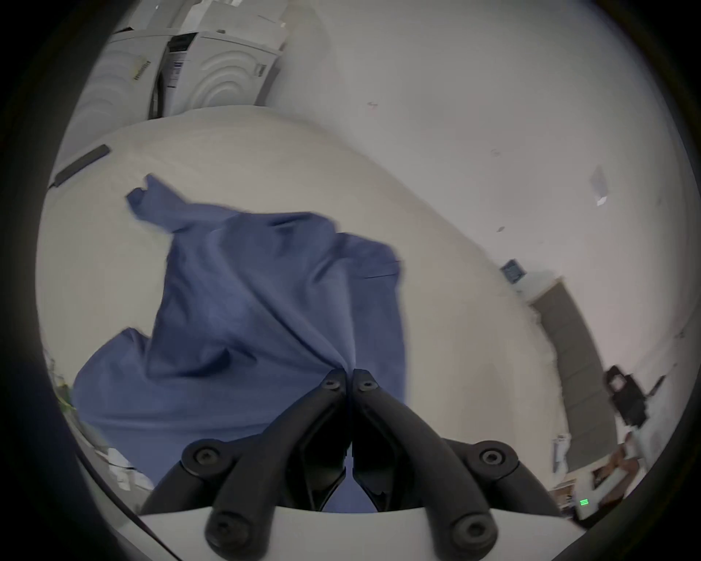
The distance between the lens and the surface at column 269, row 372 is 6.3 in.
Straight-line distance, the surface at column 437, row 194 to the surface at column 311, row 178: 32.3 in.
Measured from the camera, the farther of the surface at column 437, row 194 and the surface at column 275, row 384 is the surface at column 437, row 194.
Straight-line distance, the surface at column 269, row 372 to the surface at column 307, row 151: 24.1 in.
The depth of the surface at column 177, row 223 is 7.2 in.
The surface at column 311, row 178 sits 17.0 in from the camera.
